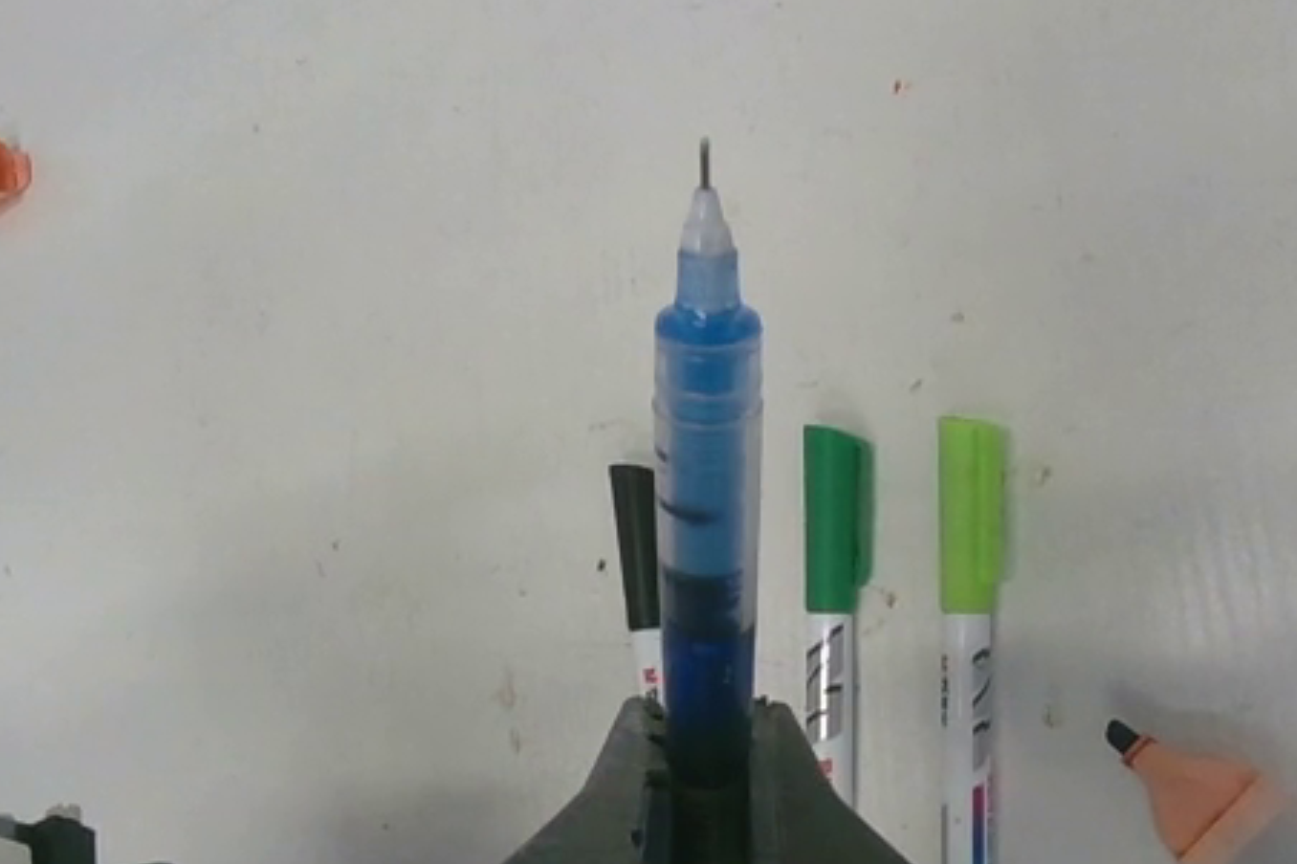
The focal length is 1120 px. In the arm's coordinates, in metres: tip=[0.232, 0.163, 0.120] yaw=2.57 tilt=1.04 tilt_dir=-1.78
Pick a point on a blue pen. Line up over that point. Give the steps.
Blue pen: pixel (707, 368)
Where the gripper would land: (959, 705)
Gap right in the image ~ 0.029 m (as if seen from straight overhead; perspective puts the point's pixel left of the landing spot)
Gap up in the image ~ 0.035 m
Image right, in the arm's axes = (cos(yaw), sin(yaw)) = (cos(2.57), sin(2.57)) = (-0.841, 0.541)
Image up, in the arm's axes = (-sin(yaw), cos(yaw)) = (-0.541, -0.841)
Move = gap right * image right + gap up * image up = 0.029 * (-0.841, 0.541) + 0.035 * (-0.541, -0.841) = (-0.043, -0.014) m
New position = tip + move = (0.232, 0.163) + (-0.043, -0.014) = (0.189, 0.149) m
Length of the move = sqrt((-0.043)**2 + (-0.014)**2) = 0.045 m
Lined up before moving (within 0.02 m)? 0.045 >= 0.02, so no
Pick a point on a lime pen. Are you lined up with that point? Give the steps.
Lime pen: pixel (968, 440)
Where the gripper would land: (959, 705)
Gap right in the image ~ 0.003 m
Gap up in the image ~ 0.054 m
Image right, in the arm's axes = (cos(yaw), sin(yaw)) = (cos(2.57), sin(2.57)) = (-0.841, 0.541)
Image up, in the arm's axes = (-sin(yaw), cos(yaw)) = (-0.541, -0.841)
Move = gap right * image right + gap up * image up = 0.003 * (-0.841, 0.541) + 0.054 * (-0.541, -0.841) = (-0.032, -0.044) m
New position = tip + move = (0.232, 0.163) + (-0.032, -0.044) = (0.200, 0.119) m
Length of the move = sqrt((-0.032)**2 + (-0.044)**2) = 0.054 m
Lined up (within 0.02 m)? 0.054 >= 0.02, so no
